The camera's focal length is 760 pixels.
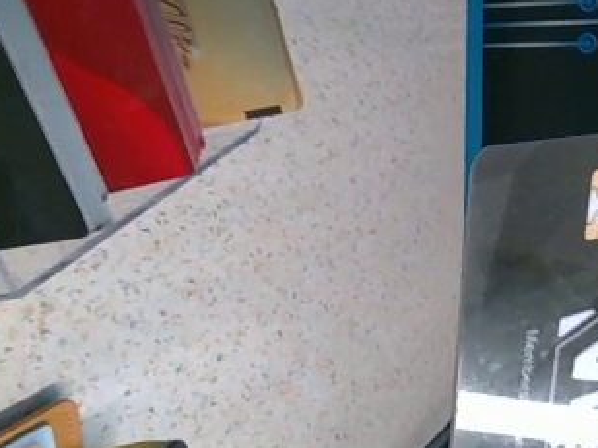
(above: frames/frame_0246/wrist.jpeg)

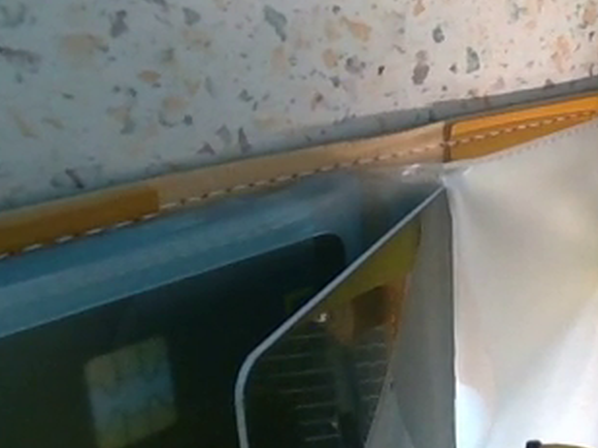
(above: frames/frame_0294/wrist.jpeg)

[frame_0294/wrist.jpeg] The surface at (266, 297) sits 9.7 cm from the camera.
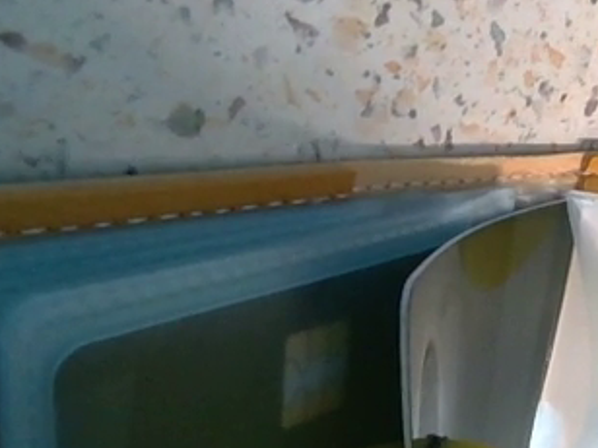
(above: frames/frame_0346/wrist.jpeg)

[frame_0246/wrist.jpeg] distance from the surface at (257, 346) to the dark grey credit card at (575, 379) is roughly 28.7 cm
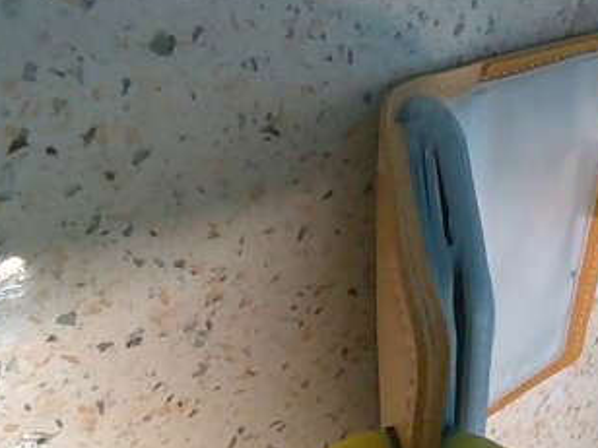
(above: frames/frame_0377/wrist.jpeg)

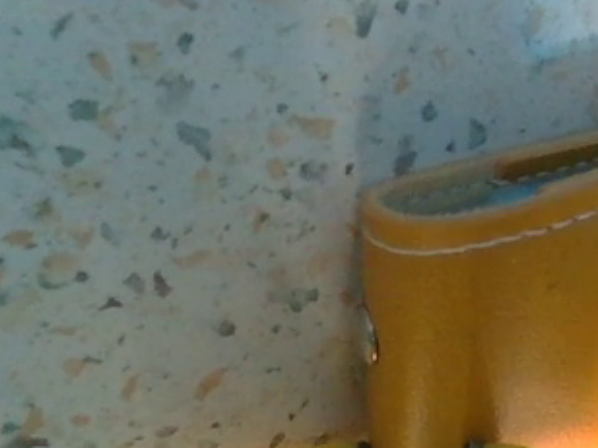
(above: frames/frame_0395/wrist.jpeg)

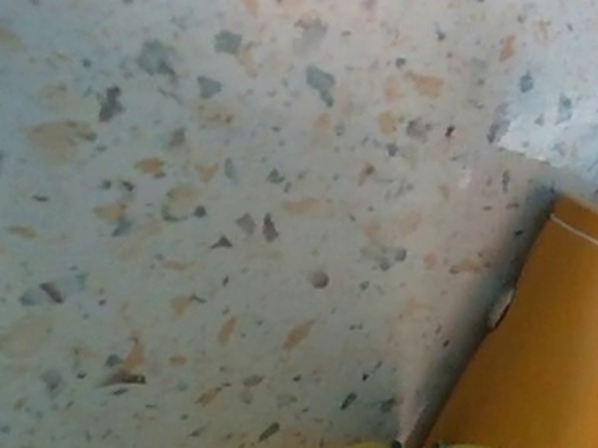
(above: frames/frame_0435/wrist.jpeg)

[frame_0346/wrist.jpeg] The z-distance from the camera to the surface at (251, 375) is 8.4 cm.
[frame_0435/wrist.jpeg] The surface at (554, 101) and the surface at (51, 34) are 5.4 cm apart.
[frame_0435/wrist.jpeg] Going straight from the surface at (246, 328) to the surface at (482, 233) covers 3.0 cm.
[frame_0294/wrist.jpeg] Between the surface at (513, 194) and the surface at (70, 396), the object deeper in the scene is the surface at (513, 194).
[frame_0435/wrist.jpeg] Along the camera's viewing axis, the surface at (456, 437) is 9.5 cm out.
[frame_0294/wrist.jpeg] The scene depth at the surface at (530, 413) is 12.9 cm.
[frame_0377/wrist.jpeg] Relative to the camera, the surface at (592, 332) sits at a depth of 24.1 cm.
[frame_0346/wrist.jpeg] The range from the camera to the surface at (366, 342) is 9.2 cm.
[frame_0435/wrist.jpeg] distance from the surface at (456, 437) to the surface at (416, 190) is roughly 3.5 cm
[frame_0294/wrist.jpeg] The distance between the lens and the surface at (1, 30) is 7.7 cm.
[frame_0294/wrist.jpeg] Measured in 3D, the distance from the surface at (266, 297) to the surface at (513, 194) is 4.2 cm.
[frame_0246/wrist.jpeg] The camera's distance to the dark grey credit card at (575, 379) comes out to 11.7 cm.
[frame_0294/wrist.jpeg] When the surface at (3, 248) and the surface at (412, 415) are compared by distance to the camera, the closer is the surface at (3, 248).
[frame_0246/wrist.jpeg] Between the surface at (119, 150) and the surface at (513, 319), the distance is 15.5 cm.
